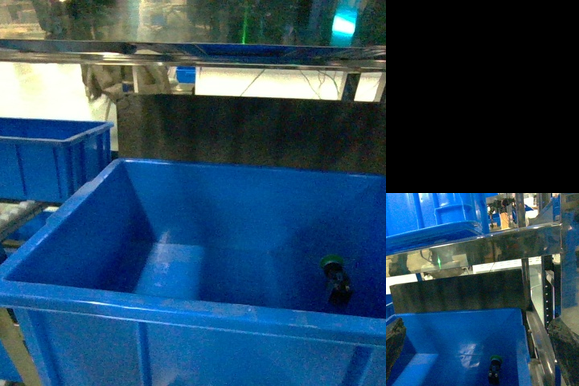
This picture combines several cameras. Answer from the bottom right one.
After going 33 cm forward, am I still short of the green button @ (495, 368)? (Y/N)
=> N
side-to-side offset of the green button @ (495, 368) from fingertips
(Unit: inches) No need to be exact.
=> 3 in right
